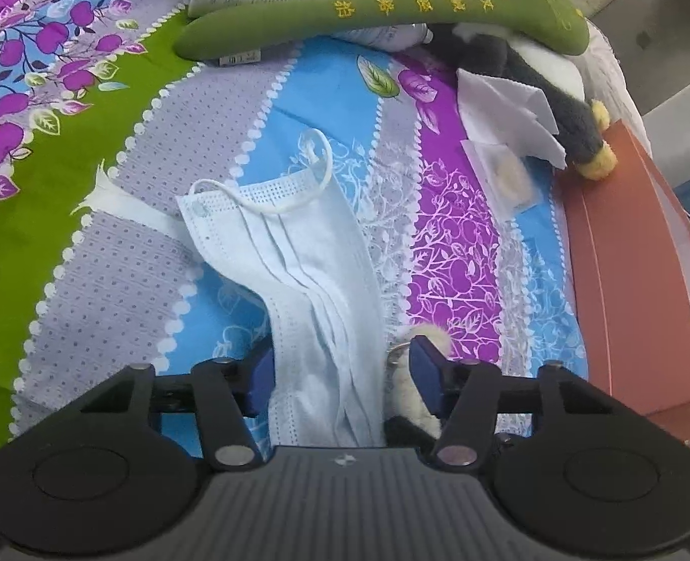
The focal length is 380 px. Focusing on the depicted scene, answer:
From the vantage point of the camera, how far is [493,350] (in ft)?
0.79

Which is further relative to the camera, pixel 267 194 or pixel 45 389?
pixel 267 194

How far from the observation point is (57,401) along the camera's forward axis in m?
0.12

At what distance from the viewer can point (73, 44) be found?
160 mm

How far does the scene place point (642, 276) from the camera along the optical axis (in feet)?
0.88

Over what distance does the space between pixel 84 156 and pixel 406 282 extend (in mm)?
195

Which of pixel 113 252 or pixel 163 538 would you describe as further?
pixel 113 252

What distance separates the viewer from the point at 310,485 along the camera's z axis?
0.06 metres

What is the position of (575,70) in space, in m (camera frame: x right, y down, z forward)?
(0.267, -0.236, 0.325)

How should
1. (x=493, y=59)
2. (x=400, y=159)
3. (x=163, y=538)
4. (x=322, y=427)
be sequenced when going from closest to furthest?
(x=163, y=538) < (x=322, y=427) < (x=400, y=159) < (x=493, y=59)

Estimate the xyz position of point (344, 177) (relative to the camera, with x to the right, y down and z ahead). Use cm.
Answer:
(0.0, -6.5, 23.3)

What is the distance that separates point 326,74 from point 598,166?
0.985 feet

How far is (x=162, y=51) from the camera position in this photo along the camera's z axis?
0.648ft

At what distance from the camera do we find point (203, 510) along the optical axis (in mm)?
47

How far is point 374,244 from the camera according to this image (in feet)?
0.76

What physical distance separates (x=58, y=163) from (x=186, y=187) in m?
0.07

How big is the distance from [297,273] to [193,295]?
0.05 m

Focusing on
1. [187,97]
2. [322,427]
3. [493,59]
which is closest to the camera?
[322,427]

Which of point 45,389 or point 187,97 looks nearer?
point 45,389

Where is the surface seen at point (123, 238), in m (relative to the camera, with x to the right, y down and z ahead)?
(-0.101, -0.018, 0.150)

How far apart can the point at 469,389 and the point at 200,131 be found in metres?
0.18

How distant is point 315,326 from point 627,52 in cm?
244.5

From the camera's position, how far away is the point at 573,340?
0.880 feet
